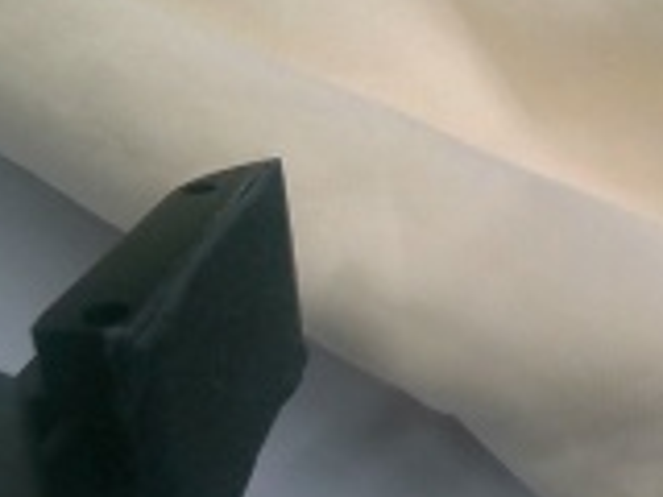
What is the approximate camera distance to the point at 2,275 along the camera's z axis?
16.8 cm

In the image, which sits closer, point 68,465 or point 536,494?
point 68,465

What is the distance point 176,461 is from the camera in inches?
3.27

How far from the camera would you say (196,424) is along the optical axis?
0.09 meters

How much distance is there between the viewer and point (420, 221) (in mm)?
144

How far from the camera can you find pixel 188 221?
9.7cm

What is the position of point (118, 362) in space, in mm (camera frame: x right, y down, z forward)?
(-17, 9, 78)

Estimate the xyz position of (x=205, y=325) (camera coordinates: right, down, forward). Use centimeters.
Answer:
(-1.2, 0.8, 9.0)

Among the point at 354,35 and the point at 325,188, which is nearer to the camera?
the point at 325,188

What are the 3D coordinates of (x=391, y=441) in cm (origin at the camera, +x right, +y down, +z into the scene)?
(1.1, 3.5, 16.2)

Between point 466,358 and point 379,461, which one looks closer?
point 466,358

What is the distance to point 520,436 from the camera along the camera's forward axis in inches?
5.54

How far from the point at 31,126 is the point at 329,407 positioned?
66 mm

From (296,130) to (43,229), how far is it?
54mm

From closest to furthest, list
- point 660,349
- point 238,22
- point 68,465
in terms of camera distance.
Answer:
point 68,465
point 660,349
point 238,22

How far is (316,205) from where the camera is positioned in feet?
0.47

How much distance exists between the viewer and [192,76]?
0.15 m

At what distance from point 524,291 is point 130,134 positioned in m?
0.07

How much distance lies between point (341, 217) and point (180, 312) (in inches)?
2.45

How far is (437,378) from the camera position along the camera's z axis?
5.56 inches

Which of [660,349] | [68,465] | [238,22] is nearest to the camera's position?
[68,465]

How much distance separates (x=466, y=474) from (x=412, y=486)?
0.034 feet
